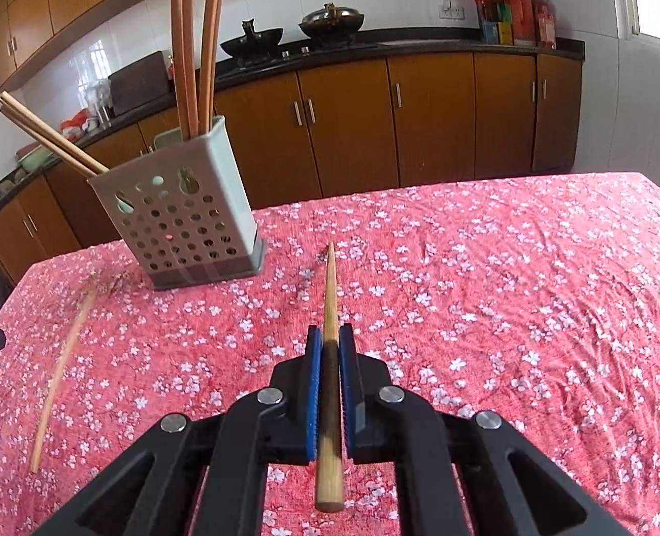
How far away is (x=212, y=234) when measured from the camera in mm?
262

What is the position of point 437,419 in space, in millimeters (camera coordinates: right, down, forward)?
(27, 38, 69)

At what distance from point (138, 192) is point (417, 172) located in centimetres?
138.5

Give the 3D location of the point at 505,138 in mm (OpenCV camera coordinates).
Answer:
(884, -641, 1301)

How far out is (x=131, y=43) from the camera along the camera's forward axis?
124.1 cm

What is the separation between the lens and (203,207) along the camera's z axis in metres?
0.242

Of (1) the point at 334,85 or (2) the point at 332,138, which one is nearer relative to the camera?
(1) the point at 334,85

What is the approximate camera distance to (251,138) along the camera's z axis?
124.3 cm

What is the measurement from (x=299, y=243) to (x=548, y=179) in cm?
35.6

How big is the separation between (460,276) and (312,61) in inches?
45.98

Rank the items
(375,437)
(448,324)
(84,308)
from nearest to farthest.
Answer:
(375,437) → (448,324) → (84,308)

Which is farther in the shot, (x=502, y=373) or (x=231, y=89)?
(x=231, y=89)

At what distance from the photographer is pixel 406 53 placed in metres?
1.040

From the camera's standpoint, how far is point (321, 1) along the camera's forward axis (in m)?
1.255

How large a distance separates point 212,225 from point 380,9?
179.4 centimetres

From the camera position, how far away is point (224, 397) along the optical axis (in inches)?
7.78

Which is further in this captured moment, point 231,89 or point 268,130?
point 268,130

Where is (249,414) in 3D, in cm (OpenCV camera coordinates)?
(-2.0, 3.7, 7.2)

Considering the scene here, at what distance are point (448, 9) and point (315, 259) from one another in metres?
1.942

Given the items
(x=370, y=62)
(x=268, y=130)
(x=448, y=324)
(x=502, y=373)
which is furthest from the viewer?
(x=268, y=130)

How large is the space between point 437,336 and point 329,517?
14.0 cm

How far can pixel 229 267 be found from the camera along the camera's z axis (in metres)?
0.287

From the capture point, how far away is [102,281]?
333 millimetres
